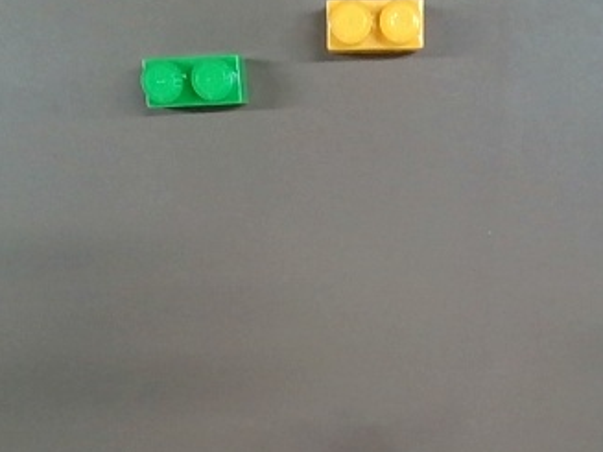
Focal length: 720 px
Point (555, 406) — depth? Answer in metres. 0.544 metres.
Looking at this photo, what's the depth of the yellow block at (377, 26)? Answer in metres. 0.476 metres.
Work out how far point (496, 96) is from the camera's viewpoint. Answer in metres. 0.514 metres.
Distance of point (378, 307) from the lens? Answer in metres. 0.541 metres.
depth from camera for point (472, 61)
Answer in metres. 0.512 metres.
What's the as-the-crow-flies distance from the yellow block at (377, 26) to point (496, 96)? Answer in metres. 0.104 metres.
What's the distance to point (72, 377) from the camera position? Answer in metres. 0.562 metres.
